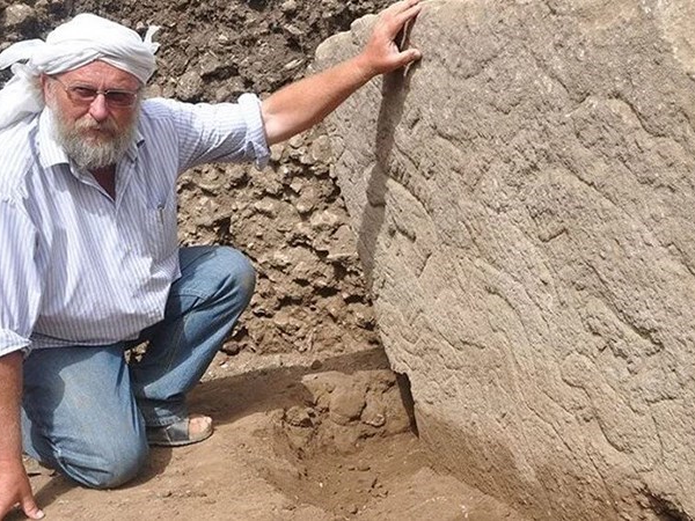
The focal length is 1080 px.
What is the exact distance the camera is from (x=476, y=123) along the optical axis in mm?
2437

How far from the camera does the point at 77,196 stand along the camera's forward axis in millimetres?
2846

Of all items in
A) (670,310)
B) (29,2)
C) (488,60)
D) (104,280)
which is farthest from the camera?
(29,2)

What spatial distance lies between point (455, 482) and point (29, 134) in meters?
1.45

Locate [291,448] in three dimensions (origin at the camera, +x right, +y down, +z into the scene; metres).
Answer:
(-0.17, 0.56, 3.20)

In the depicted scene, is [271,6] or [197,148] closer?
[197,148]

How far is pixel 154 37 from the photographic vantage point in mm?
4100

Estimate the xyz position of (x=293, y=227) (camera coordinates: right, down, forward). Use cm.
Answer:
(-20, -12, 402)

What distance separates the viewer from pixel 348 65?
2.81m

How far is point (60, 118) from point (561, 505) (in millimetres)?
1560

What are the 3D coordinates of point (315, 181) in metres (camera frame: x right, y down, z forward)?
(-0.12, -0.29, 3.96)

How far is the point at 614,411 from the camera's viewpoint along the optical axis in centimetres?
217

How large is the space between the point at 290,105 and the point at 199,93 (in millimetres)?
1051

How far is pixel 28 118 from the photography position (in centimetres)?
287

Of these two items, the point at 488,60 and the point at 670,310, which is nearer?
the point at 670,310

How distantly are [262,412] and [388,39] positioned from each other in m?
1.24

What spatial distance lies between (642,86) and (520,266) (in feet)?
1.96

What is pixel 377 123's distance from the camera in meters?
2.92

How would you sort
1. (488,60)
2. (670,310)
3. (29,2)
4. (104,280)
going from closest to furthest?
(670,310), (488,60), (104,280), (29,2)

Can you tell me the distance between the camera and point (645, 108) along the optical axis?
1.90 meters

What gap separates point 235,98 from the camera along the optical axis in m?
4.02

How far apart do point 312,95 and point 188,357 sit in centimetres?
86

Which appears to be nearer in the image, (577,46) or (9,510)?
(577,46)
